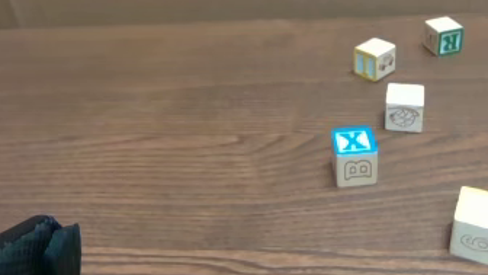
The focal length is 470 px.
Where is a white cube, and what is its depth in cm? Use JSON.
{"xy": [404, 95], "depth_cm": 38.7}
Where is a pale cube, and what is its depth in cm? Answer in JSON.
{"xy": [485, 207], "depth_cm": 27.8}
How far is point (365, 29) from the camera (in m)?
0.574
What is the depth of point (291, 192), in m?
0.343
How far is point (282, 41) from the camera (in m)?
0.562
